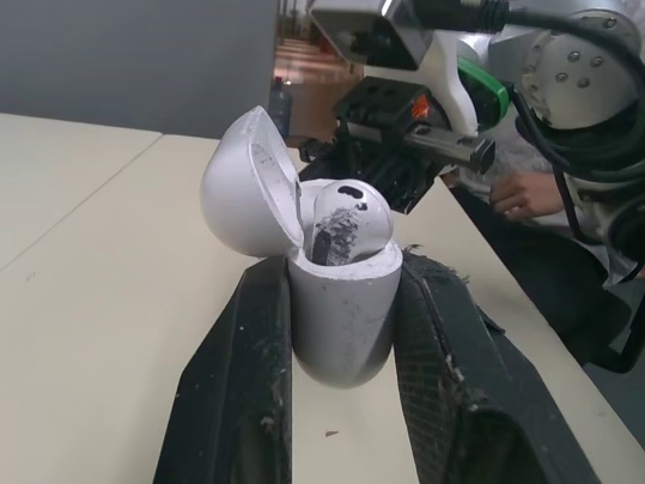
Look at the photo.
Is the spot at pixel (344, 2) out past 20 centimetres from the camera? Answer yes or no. No.
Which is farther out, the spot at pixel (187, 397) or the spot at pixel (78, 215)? The spot at pixel (78, 215).
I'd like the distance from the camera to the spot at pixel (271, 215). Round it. Approximately 8 centimetres.
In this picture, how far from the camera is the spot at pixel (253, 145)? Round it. Approximately 9 centimetres.
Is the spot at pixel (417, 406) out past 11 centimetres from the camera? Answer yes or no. No.
